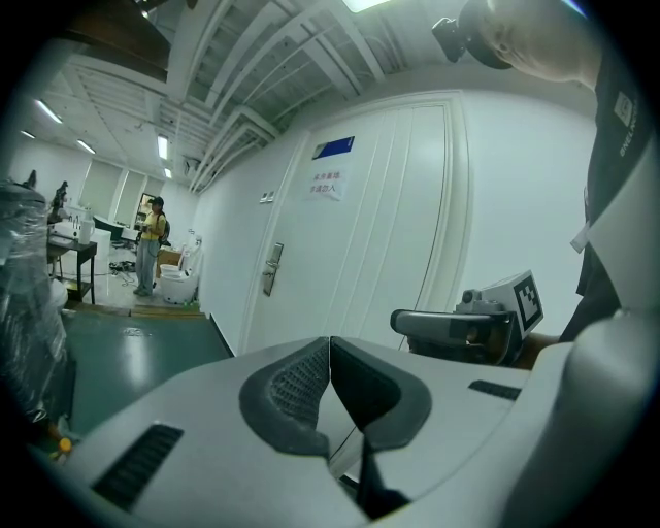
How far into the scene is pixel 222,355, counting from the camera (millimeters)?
1184 mm
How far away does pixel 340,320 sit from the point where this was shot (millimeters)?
638 mm
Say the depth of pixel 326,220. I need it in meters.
0.769 m
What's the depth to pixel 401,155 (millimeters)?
586 mm
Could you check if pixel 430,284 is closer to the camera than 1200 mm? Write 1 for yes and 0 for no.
1
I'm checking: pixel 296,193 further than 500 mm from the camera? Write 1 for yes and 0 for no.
1
